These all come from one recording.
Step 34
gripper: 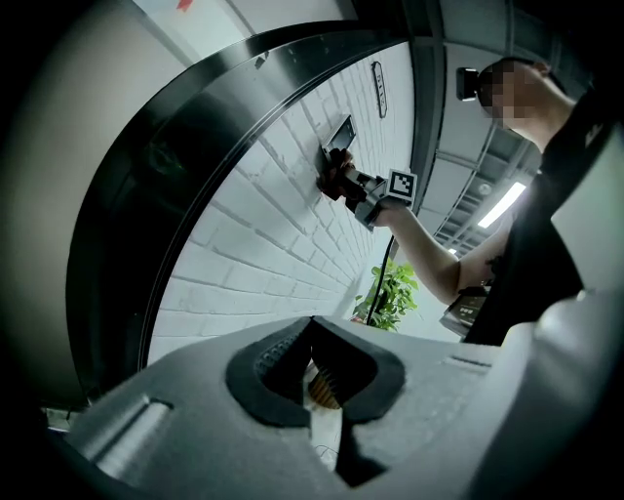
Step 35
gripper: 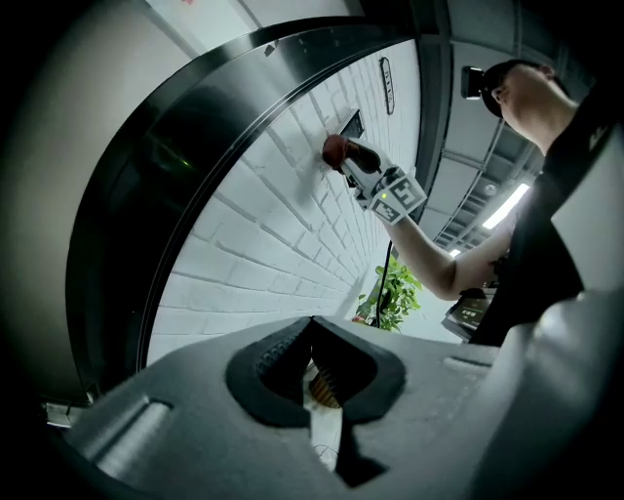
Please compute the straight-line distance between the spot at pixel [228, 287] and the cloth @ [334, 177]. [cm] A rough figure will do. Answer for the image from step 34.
35 cm.

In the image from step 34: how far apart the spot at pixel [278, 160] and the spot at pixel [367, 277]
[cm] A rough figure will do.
179 cm.

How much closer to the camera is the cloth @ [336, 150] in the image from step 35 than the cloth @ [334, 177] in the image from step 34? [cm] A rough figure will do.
10 cm.

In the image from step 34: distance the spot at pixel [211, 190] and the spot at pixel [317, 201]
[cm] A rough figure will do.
28 cm.

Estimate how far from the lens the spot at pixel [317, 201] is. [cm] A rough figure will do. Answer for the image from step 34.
40 cm.

